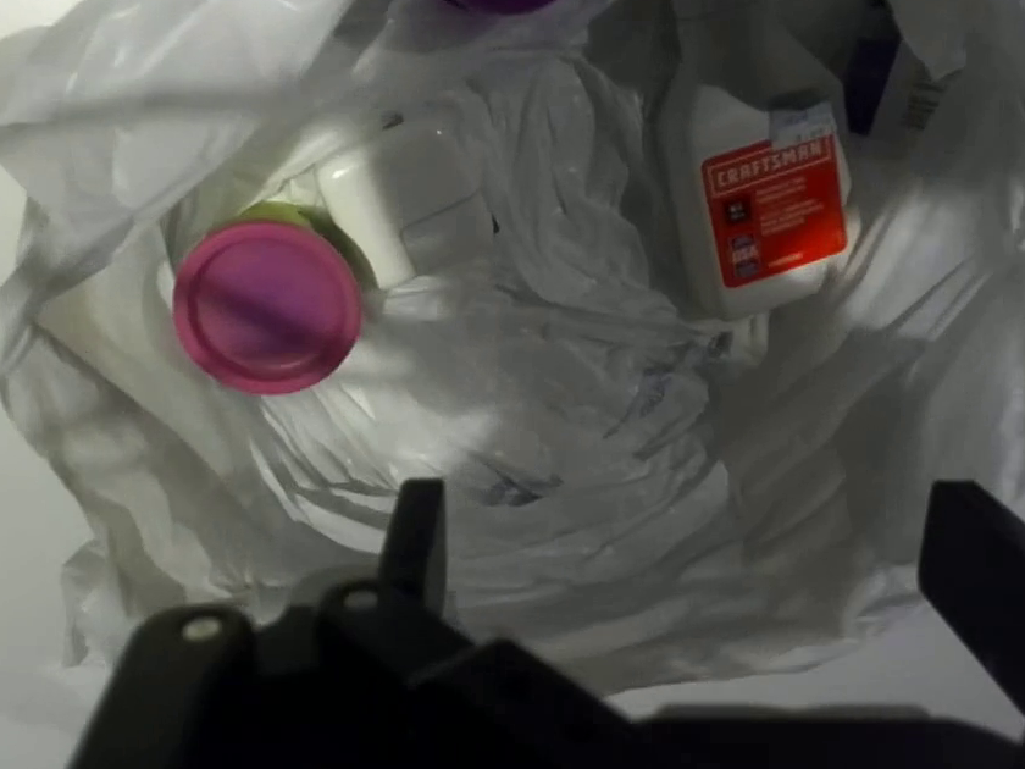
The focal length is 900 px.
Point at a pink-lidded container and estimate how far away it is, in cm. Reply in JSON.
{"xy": [267, 305], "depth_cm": 25.0}
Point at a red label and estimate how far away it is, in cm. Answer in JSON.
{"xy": [771, 213], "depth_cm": 29.0}
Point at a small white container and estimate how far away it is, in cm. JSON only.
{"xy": [413, 199], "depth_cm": 27.1}
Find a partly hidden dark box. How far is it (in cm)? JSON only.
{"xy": [874, 83], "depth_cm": 28.5}
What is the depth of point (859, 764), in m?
0.089
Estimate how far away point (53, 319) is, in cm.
20.5
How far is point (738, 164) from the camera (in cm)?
28.1
